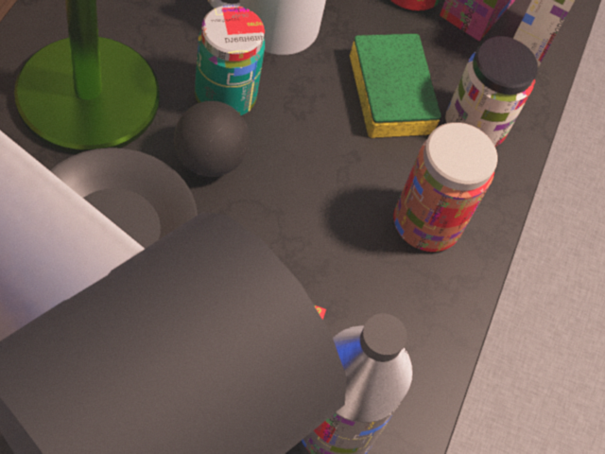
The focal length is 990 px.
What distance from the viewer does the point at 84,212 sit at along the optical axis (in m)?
0.377

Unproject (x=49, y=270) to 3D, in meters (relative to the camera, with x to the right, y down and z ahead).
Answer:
(-0.087, 0.015, 0.346)

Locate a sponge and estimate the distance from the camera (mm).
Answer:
[394,85], 994 mm

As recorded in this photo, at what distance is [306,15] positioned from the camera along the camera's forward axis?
3.248ft

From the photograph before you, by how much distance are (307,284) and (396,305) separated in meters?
0.084

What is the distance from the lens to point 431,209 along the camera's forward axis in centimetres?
87.5

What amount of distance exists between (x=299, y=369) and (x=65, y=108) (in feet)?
2.237

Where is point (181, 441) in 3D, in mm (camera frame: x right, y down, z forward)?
(-37, 65, 302)

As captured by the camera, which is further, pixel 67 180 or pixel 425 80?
pixel 425 80

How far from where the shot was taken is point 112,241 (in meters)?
0.360

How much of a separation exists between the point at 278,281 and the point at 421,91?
70.0 cm

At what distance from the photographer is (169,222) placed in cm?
90.9

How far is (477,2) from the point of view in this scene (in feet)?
3.421

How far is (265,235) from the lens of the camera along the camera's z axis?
0.926 meters

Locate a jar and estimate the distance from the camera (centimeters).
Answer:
[230, 58], 90.1 centimeters

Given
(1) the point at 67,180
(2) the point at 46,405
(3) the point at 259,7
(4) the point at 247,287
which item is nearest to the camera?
(2) the point at 46,405

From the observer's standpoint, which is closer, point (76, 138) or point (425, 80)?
point (76, 138)

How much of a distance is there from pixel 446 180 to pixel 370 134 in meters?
0.173

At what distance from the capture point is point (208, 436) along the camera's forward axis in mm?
308
